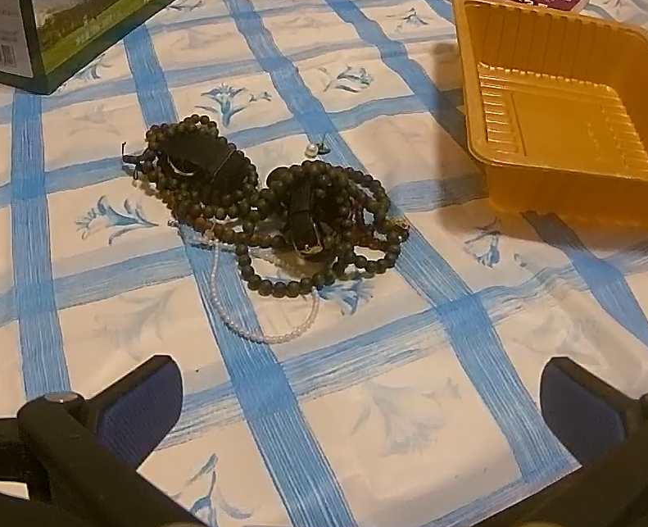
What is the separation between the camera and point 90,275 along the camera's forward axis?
0.37 metres

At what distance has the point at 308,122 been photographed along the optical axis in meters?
0.49

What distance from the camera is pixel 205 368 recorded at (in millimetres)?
330

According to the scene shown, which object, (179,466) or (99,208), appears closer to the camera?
(179,466)

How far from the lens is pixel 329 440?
0.30m

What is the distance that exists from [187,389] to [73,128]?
0.901ft

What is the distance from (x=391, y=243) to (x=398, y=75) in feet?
0.75

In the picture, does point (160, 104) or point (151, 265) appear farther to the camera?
point (160, 104)

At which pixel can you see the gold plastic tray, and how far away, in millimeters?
(591, 106), 535 millimeters

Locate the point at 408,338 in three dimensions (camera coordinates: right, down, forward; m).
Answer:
(0.048, 0.043, 0.347)

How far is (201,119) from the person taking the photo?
480 millimetres

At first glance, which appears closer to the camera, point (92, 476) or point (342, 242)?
point (92, 476)

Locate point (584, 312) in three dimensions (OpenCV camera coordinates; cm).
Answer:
(16.4, 3.3, 36.1)

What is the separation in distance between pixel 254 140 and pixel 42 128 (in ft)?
0.61

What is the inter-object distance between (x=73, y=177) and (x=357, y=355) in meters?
0.26

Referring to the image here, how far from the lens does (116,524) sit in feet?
0.21

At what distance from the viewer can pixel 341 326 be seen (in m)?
0.35

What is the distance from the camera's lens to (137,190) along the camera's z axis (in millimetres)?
428
